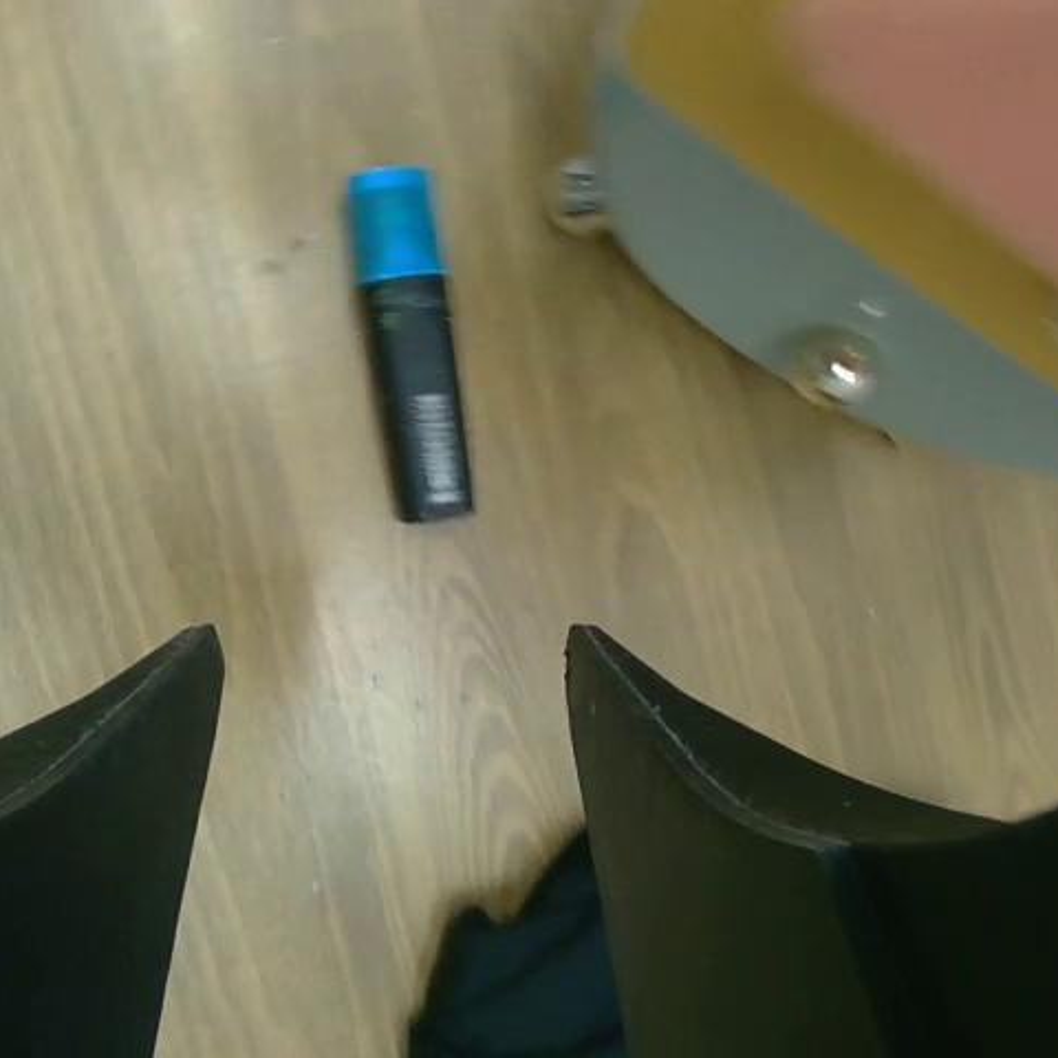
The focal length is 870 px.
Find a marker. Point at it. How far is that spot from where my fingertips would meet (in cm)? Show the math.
Where the fingertips would meet: pixel (389, 648), depth ≈ 14.9 cm
Marker: pixel (413, 353), depth ≈ 25.8 cm
Forward = object depth - fingertip depth = 25.8 - 14.9 = 10.9 cm
Right of the fingertips ≈ 0.3 cm
Down from the fingertips ≈ -7.3 cm
Straight-line distance = sqrt(forward^2 + right^2 + down^2) = sqrt(10.9^2 + 0.3^2 + (-7.3)^2) = 13.1 cm
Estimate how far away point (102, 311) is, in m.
0.247
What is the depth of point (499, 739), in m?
0.283
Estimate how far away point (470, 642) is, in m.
0.280
